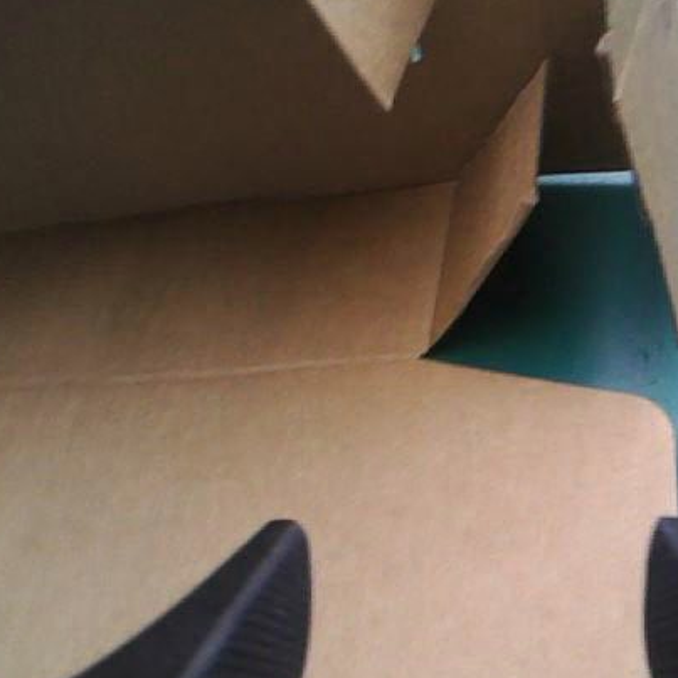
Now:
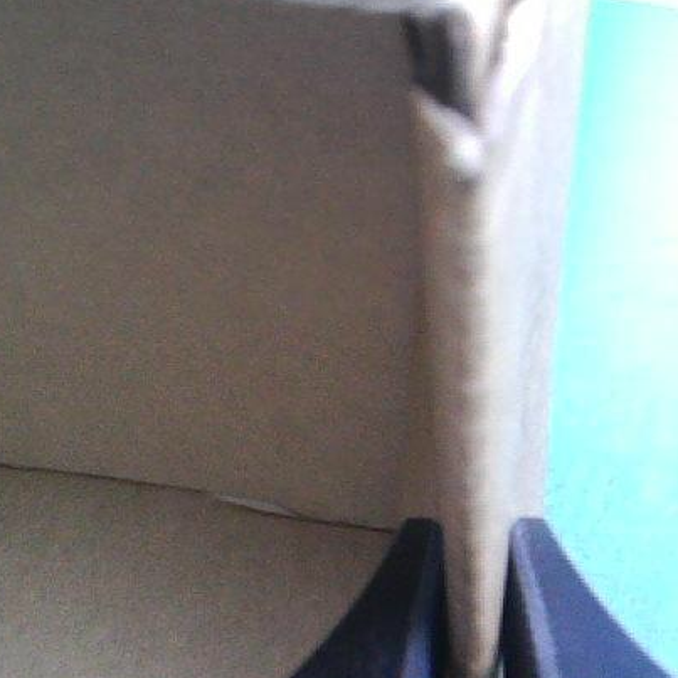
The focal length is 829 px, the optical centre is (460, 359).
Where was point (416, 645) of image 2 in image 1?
on the gripper
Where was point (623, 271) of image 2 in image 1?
out of view
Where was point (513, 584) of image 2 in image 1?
on the gripper
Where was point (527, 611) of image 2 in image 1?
on the gripper
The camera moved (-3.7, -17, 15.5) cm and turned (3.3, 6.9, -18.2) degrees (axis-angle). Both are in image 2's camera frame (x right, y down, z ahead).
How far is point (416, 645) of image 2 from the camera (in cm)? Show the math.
Same point in image 1: it moves with the camera, so can't triangulate
Depth ≈ 8.5 cm
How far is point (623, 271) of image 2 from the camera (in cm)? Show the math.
Same point in image 1: out of view, so can't triangulate
Depth ≈ 34.8 cm
